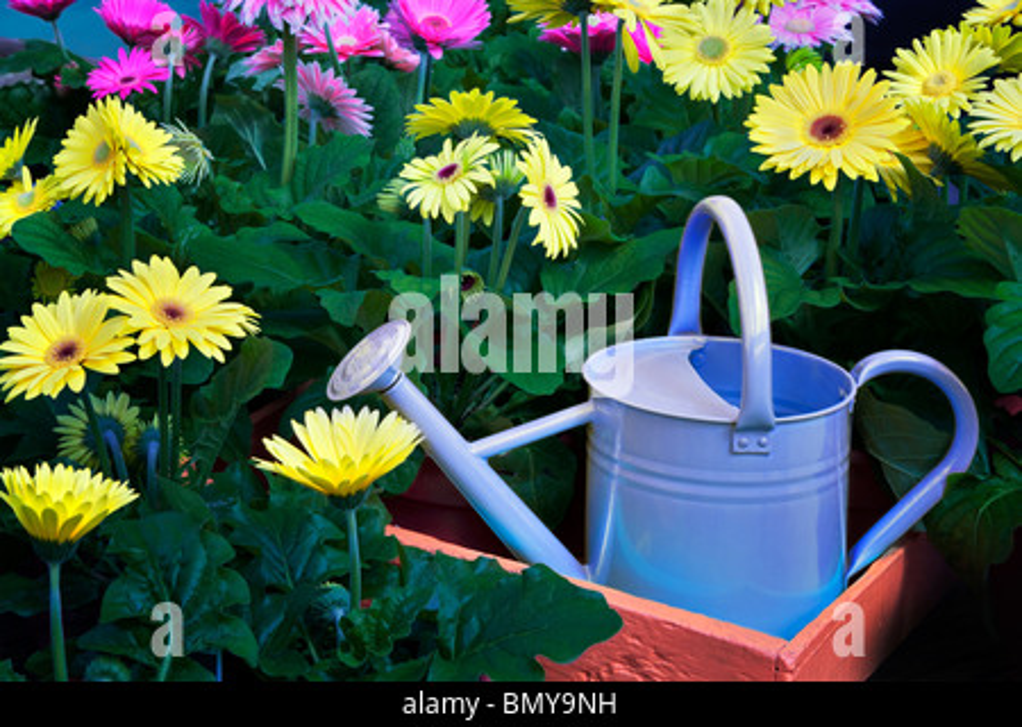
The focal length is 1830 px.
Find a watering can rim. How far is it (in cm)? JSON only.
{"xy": [730, 341], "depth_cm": 124.9}
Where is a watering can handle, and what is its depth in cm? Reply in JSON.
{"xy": [748, 310], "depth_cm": 108.4}
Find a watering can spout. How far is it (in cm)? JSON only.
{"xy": [457, 448], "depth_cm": 114.4}
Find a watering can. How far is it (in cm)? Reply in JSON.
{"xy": [696, 453], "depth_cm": 111.8}
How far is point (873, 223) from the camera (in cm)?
144.1
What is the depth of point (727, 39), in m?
1.492
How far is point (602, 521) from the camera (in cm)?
119.0
